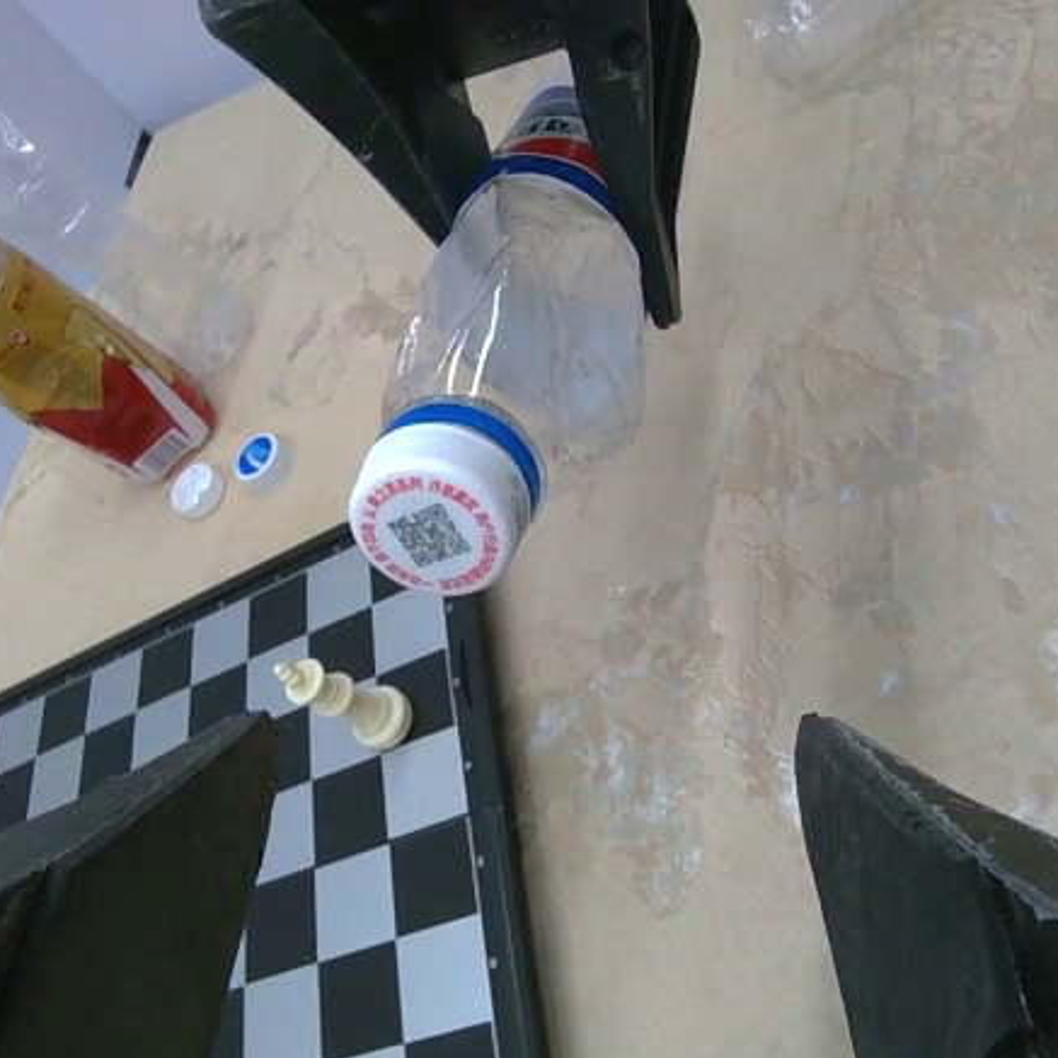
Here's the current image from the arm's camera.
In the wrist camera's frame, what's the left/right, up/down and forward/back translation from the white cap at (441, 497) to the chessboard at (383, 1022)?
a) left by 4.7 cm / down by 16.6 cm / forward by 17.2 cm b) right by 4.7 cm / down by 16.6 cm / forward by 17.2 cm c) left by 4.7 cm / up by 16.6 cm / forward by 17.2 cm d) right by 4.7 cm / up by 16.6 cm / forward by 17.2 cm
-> a
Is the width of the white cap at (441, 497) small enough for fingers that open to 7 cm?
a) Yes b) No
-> a
